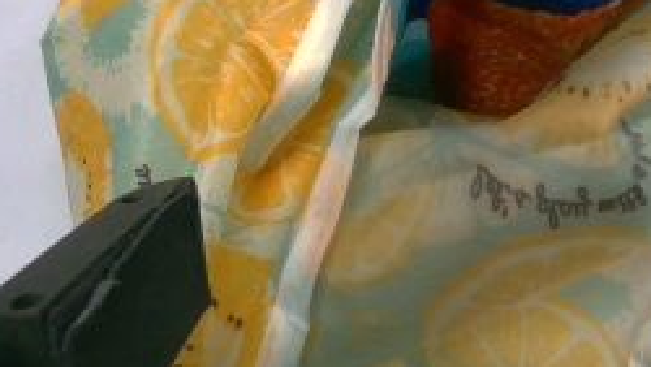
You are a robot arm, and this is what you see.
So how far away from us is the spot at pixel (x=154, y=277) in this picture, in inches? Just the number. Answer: 3.0
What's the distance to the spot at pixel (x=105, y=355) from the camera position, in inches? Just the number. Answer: 2.7
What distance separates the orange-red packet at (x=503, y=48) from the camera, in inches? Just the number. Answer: 4.8
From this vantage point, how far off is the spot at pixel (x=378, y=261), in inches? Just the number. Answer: 4.4
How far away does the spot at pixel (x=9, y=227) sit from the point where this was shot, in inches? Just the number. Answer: 7.6
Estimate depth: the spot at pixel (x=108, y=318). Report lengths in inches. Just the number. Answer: 2.7
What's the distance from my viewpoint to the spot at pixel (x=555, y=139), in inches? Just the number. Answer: 4.1
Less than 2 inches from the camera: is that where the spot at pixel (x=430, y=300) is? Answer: Nope
